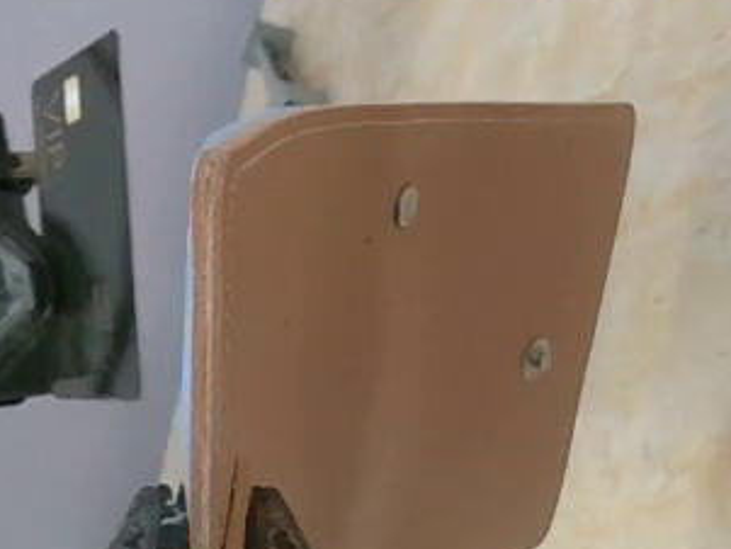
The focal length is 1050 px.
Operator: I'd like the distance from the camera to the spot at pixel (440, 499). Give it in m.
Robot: 0.202
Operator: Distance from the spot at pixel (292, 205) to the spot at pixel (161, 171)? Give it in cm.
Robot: 74.3
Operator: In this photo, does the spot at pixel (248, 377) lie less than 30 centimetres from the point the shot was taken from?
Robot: Yes
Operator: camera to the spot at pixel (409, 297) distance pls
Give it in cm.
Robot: 17.1
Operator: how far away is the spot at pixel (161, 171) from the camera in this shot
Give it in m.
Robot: 0.859
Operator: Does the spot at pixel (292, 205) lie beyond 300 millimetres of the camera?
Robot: No
